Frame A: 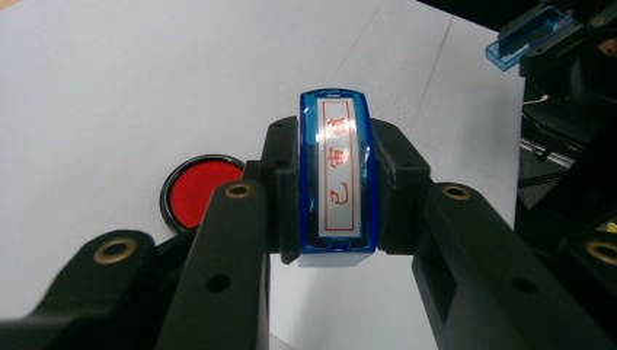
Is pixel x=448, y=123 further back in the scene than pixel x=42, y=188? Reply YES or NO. YES.
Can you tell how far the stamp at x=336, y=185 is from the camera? 3.8 inches.
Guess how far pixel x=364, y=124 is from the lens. 4.0 inches.
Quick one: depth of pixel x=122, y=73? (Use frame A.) 10.9 inches.
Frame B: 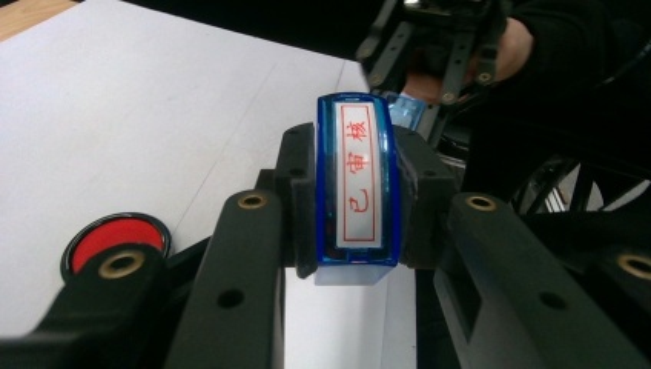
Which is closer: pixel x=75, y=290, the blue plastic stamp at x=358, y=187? Pixel x=75, y=290.
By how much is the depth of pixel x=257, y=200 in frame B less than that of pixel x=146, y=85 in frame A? 7.6 inches.
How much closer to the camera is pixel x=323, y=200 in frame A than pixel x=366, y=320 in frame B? 5.9 inches.
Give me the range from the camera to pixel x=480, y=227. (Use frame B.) 2.8 inches.
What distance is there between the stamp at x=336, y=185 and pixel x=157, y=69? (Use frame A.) 10.3 inches.
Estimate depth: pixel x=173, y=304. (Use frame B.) 2.5 inches.
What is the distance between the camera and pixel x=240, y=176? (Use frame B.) 12.5 inches.
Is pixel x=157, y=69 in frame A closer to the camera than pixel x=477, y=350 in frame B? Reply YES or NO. NO.
